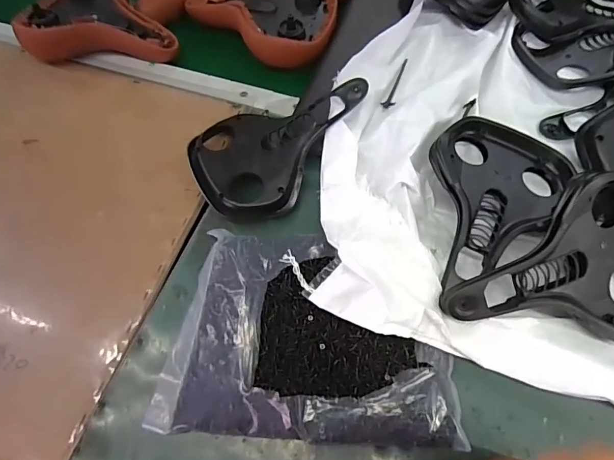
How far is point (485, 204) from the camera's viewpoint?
462 millimetres

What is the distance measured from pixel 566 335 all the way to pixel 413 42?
1.510ft

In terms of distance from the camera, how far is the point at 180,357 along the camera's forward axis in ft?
1.417

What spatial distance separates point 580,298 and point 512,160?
17.7cm

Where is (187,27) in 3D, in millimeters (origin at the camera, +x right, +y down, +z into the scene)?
(-202, -344, 680)

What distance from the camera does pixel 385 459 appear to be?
0.394 metres

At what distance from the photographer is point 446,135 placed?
46.6 centimetres

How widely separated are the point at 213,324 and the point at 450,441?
10.21 inches

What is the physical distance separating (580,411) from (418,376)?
168mm

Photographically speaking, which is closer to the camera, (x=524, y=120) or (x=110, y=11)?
(x=524, y=120)

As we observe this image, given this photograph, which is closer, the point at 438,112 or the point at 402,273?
the point at 402,273

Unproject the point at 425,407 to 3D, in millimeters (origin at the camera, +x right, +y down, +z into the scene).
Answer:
(115, 172, 391)

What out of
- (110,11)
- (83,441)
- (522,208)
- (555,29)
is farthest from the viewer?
(110,11)

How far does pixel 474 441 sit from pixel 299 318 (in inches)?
8.26

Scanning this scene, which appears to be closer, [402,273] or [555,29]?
[402,273]

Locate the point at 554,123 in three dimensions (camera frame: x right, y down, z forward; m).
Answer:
(0.342, -0.148, 0.546)

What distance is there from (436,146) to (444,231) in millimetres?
103

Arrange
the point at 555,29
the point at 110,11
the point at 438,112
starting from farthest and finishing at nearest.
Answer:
1. the point at 110,11
2. the point at 555,29
3. the point at 438,112

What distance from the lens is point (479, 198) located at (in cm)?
46.2

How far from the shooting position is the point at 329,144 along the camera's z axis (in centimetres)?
51.8

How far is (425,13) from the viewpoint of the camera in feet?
2.076

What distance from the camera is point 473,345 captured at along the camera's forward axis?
1.364 ft

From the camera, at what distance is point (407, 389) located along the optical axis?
1.302ft
